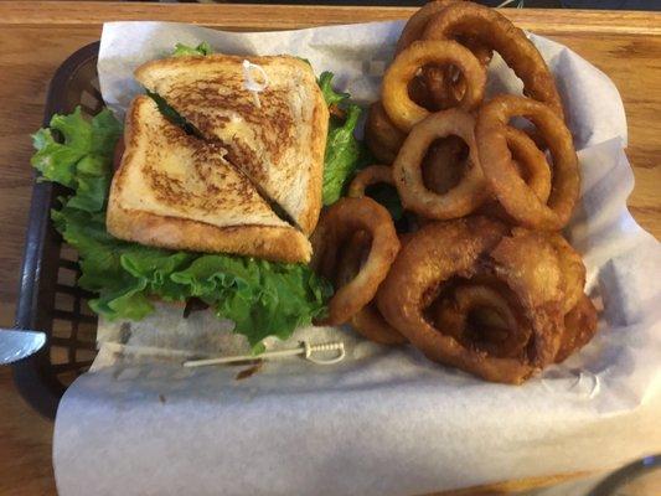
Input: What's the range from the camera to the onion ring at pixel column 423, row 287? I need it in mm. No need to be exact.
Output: 515
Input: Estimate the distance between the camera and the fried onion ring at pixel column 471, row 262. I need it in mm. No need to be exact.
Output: 517
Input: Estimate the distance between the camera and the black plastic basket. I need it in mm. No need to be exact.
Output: 527
